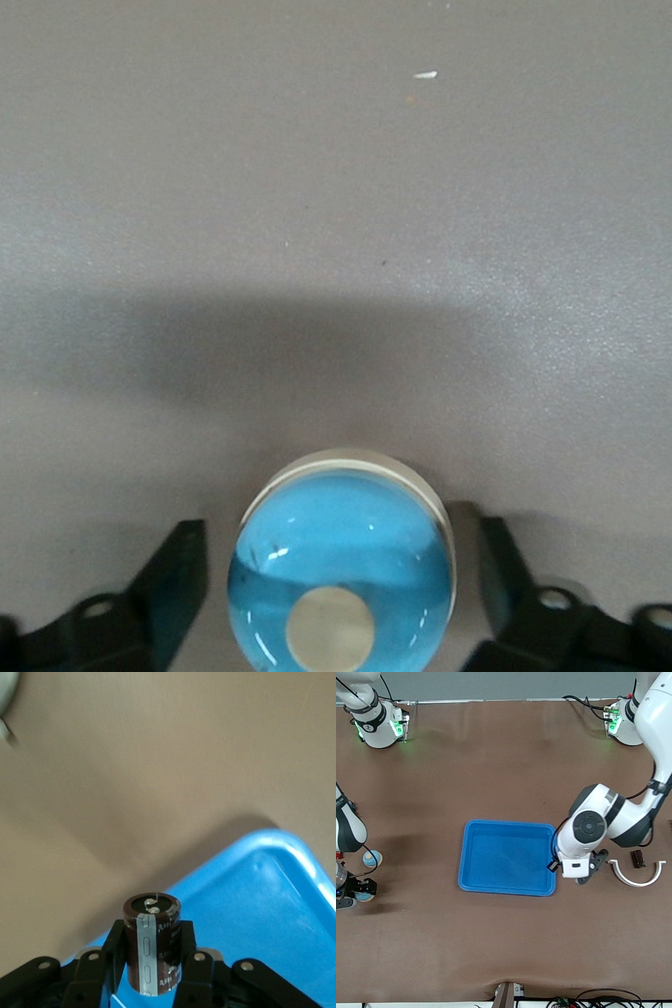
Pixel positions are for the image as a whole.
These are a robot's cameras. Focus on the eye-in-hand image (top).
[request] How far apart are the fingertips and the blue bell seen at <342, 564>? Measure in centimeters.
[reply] 4.1cm
